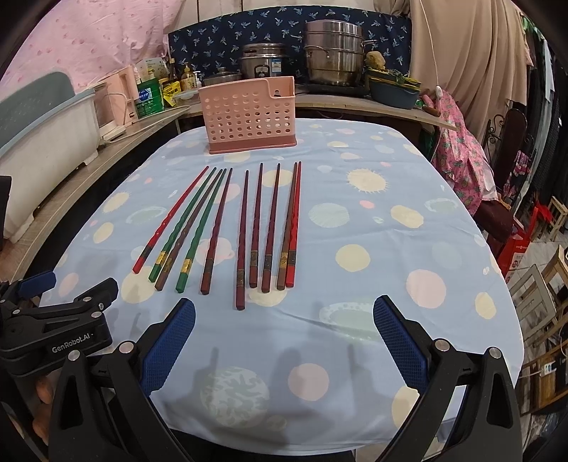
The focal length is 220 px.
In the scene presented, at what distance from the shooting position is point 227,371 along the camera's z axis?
0.466 feet

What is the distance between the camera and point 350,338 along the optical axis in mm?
158

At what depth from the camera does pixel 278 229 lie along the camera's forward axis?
0.251 meters

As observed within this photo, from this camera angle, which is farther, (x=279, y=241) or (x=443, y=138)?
(x=443, y=138)

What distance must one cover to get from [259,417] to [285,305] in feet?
0.318

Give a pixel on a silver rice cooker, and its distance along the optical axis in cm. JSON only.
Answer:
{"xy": [262, 64], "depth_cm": 76.2}

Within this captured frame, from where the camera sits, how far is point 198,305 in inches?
7.29

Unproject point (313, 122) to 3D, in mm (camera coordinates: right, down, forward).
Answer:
(79, -326, 551)

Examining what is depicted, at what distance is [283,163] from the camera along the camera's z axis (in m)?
0.362

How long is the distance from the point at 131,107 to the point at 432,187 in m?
0.976

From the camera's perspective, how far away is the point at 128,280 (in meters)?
0.204

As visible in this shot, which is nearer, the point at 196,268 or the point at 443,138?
the point at 196,268

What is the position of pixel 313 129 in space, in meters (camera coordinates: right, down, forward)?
(0.070, -0.274, 0.500)

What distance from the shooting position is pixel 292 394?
0.129 meters

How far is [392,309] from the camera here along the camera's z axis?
0.305 ft

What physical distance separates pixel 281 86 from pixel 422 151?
793 millimetres

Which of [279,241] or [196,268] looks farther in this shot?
[279,241]

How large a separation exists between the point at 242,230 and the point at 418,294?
0.199m
